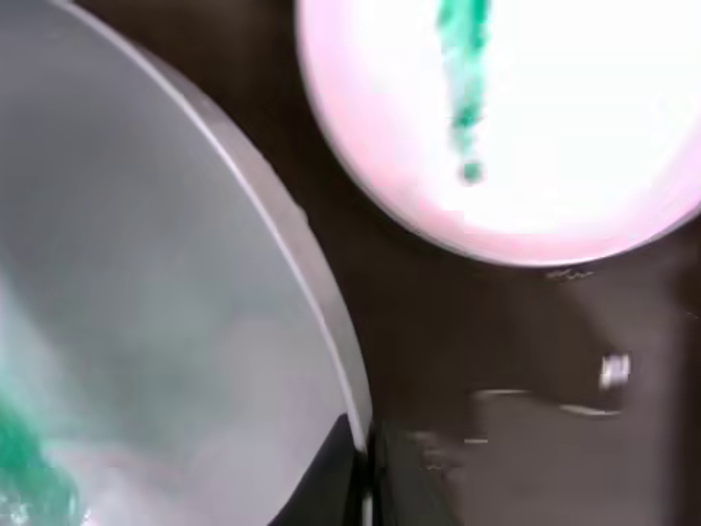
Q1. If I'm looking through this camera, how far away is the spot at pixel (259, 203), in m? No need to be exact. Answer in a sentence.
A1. Looking through the camera, the spot at pixel (259, 203) is about 0.10 m away.

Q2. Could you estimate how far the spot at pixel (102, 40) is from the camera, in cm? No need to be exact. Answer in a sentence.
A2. From where the picture was taken, the spot at pixel (102, 40) is about 10 cm away.

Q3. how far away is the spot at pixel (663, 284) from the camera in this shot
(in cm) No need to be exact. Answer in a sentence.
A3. From where the picture was taken, the spot at pixel (663, 284) is about 20 cm away.

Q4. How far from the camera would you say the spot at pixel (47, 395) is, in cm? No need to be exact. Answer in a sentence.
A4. Measured from the camera, the spot at pixel (47, 395) is 14 cm away.

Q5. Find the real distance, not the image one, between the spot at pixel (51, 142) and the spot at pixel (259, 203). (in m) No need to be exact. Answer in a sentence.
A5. The straight-line distance between the spot at pixel (51, 142) and the spot at pixel (259, 203) is 0.06 m.

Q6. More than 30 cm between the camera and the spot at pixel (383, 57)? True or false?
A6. false

